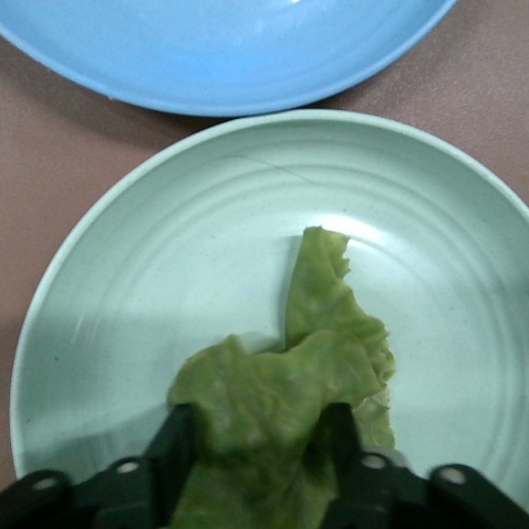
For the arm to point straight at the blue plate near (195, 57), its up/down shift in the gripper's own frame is 5 in up.
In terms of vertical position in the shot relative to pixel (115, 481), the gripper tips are further up.
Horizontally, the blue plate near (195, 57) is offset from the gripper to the left.
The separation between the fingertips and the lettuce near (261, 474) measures 1 in.
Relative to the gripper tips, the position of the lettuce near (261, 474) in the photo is lower.
